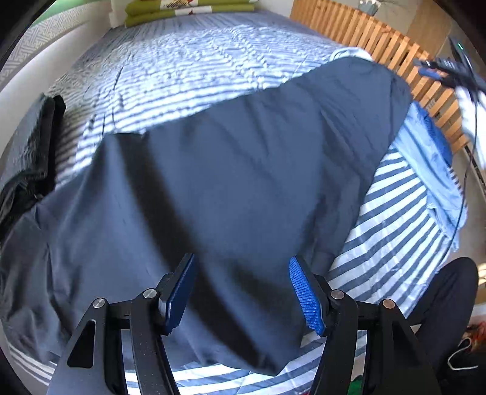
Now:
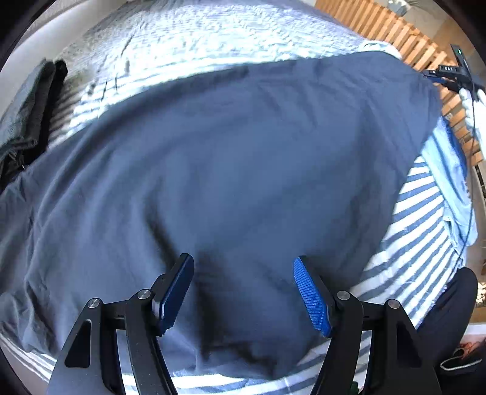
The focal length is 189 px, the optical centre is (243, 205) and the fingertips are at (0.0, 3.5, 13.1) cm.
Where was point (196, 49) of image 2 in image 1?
[180, 81]
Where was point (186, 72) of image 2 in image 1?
[174, 106]
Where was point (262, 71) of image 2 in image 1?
[241, 101]
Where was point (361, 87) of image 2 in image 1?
[331, 97]
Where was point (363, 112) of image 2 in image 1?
[334, 121]
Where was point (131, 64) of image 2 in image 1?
[124, 99]
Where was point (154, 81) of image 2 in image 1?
[147, 116]
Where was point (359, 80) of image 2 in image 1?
[329, 90]
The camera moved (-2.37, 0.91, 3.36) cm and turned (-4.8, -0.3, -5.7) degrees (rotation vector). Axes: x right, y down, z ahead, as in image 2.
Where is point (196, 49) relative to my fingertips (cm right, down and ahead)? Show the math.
Match in image 1: (180, 81)
Lens distortion: too large to triangulate
Depth ≈ 16.1 cm
Right of the camera ≈ -5.6 cm
Down from the camera ≈ -18.6 cm
Offset = (right, down, depth) − fingertips = (-5.6, -18.6, 16.1) − (0.0, 3.5, 13.1) = (-5.6, -22.1, 3.0) cm
Between the fingers? no
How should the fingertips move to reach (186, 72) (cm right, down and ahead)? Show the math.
Match in image 1: (174, 106)
Lens distortion: too large to triangulate
Depth ≈ 14.6 cm
Right of the camera ≈ -5.6 cm
Down from the camera ≈ -13.1 cm
Offset = (right, down, depth) − fingertips = (-5.6, -13.1, 14.6) − (0.0, 3.5, 13.1) = (-5.6, -16.6, 1.5) cm
Between the fingers? no
